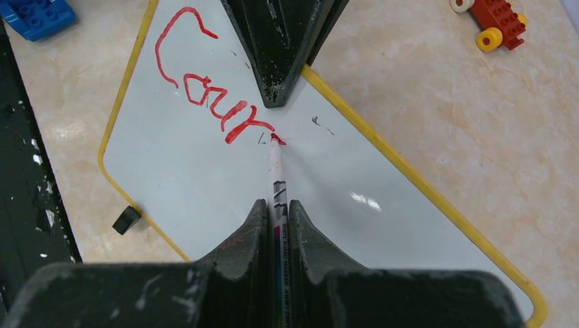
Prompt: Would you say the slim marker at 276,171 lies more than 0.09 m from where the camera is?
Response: yep

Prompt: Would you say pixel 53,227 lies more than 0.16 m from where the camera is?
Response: yep

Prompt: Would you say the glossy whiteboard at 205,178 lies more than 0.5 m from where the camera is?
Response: nope

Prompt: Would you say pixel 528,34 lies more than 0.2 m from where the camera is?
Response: yep

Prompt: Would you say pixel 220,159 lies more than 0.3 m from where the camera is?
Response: nope

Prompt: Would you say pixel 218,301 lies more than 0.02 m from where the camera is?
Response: yep

